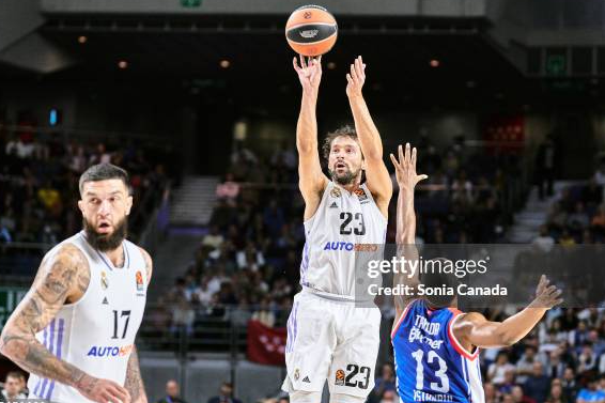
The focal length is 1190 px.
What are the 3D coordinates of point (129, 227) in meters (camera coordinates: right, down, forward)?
(-4.02, 0.60, 27.74)

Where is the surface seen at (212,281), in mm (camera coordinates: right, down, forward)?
(-1865, 1655, 24613)

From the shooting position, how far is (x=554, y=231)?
2503cm

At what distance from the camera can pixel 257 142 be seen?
109 ft

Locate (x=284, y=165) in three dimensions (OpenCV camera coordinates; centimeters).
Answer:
(-45, -93, 3067)

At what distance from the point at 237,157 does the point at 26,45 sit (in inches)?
250

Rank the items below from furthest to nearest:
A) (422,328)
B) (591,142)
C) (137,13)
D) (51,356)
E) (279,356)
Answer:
1. (591,142)
2. (137,13)
3. (279,356)
4. (422,328)
5. (51,356)

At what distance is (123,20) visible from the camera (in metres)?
27.9

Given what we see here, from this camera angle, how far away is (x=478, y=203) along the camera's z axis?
2704cm

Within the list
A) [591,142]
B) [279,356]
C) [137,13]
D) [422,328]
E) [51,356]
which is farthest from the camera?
[591,142]

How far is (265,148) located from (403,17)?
7.51 metres

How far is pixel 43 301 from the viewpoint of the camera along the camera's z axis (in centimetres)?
684

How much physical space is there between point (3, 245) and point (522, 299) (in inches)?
557

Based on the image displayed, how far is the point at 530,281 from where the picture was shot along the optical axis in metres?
13.4

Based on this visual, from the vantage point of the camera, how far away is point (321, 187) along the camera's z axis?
33.3 feet

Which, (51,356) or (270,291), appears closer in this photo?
(51,356)

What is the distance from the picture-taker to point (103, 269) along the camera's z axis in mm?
7138

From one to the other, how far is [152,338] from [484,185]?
30.3ft

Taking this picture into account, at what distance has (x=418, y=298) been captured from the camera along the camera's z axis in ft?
28.8

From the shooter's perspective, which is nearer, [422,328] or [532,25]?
[422,328]

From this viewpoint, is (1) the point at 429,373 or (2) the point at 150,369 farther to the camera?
(2) the point at 150,369

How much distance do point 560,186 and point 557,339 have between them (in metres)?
12.4

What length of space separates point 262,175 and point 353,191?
64.3ft
